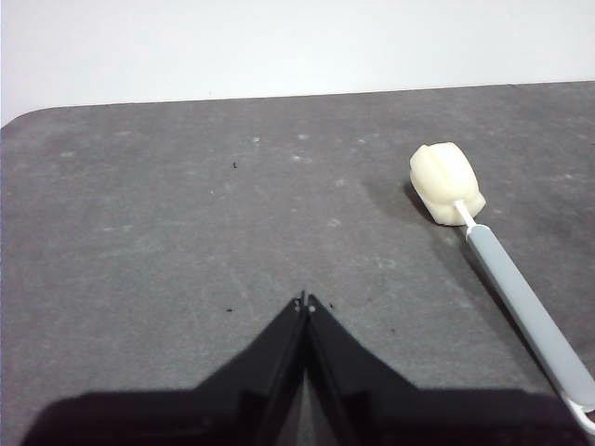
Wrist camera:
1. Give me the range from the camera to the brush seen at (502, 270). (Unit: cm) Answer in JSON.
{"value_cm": 29.8}
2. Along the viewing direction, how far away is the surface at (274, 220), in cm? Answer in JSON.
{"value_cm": 39.2}
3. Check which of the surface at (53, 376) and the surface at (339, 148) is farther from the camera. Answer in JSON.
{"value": "surface at (339, 148)"}
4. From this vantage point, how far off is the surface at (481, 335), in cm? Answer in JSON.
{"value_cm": 27.6}
